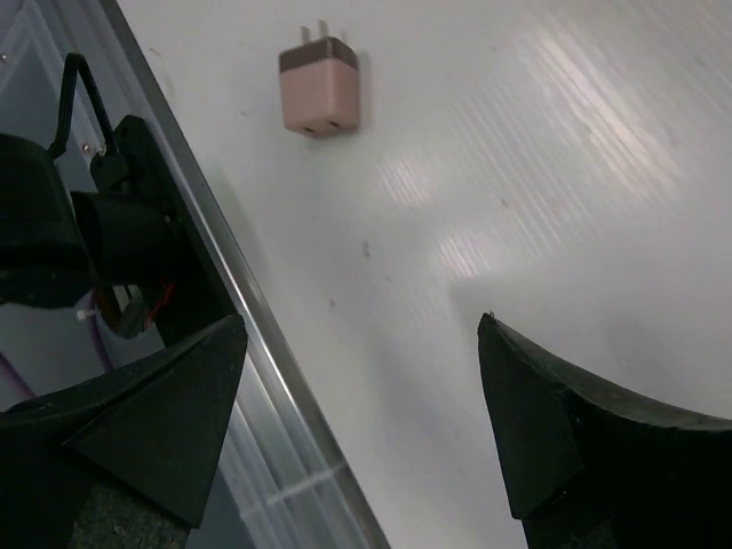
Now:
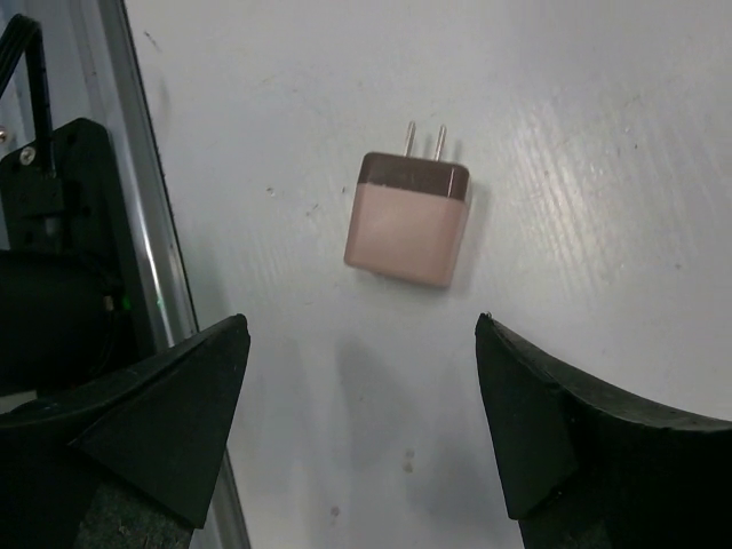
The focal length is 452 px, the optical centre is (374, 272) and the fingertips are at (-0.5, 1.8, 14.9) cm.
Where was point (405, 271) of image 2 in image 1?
[319, 116]
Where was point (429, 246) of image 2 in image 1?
[329, 93]
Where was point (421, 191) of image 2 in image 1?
[314, 61]
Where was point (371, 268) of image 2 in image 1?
[303, 126]
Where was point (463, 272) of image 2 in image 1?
[367, 113]
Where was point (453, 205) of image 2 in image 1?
[336, 62]
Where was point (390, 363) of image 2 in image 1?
[340, 190]
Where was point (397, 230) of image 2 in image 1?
[308, 92]
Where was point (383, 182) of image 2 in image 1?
[293, 66]
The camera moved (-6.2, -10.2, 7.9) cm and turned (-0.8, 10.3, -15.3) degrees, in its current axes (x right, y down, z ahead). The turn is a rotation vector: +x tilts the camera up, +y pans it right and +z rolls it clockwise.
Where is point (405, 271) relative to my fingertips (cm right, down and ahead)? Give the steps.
In image 1: (319, 116)
Lens distortion: small
Without the rotation = (319, 116) rotated by (0.8, -10.3, 15.3) degrees = (281, 84)
Parallax in y = 84 - 271 = -187 px
Pixels from centre = 84 - 272 = -188 px
Depth = (focal length * move down - pixels from centre * move ahead) / parallax = (452 * (-10.2) - (-188) * 7.9) / (-187) = (-4610.4 - (-1485.2)) / (-187) = -3125.2 / (-187) = 16.7 cm
Right of the camera = (x - centre x) * depth / focal length = (405 - 374) * 16.7 / 452 = 1.1 cm
Down from the camera = (y - centre y) * depth / focal length = (271 - 272) * 16.7 / 452 = 0.0 cm
From the fingertips = (right, down, depth) - fingertips = (1.1, 0.0, 16.7) - (-0.5, 1.8, 14.9) = (1.6, -1.8, 1.8) cm
Is that point where the fingertips would close? no
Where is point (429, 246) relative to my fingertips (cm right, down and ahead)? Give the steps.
In image 1: (329, 93)
Lens distortion: small
Without the rotation = (329, 93) rotated by (0.8, -10.3, 15.3) degrees = (297, 64)
Parallax in y = 64 - 246 = -182 px
Pixels from centre = 64 - 272 = -208 px
Depth = (focal length * move down - pixels from centre * move ahead) / parallax = (452 * (-10.2) - (-208) * 7.9) / (-182) = (-4610.4 - (-1643.2)) / (-182) = -2967.2 / (-182) = 16.3 cm
Right of the camera = (x - centre x) * depth / focal length = (429 - 374) * 16.3 / 452 = 2.0 cm
Down from the camera = (y - centre y) * depth / focal length = (246 - 272) * 16.3 / 452 = -0.9 cm
From the fingertips = (right, down, depth) - fingertips = (2.0, -0.9, 16.3) - (-0.5, 1.8, 14.9) = (2.5, -2.7, 1.4) cm
Is that point where the fingertips would close? no
